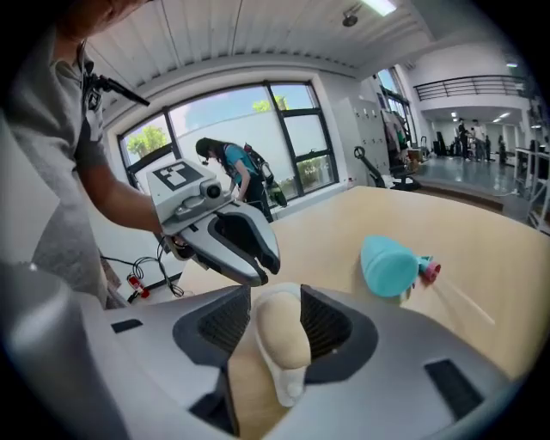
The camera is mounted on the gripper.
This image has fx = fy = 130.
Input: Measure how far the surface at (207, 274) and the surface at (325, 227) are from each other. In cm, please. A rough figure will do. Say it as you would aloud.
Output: Forty-two centimetres
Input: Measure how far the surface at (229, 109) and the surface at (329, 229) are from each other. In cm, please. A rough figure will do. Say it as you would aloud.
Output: Two hundred thirty-four centimetres
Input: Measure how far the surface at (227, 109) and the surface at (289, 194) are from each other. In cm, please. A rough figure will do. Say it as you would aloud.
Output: One hundred seventy-eight centimetres
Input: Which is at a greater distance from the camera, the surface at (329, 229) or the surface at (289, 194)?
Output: The surface at (289, 194)
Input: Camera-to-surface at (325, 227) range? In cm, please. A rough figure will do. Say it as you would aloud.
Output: Forty-one centimetres
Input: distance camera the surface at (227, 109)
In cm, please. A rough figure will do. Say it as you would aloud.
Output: One hundred sixty centimetres
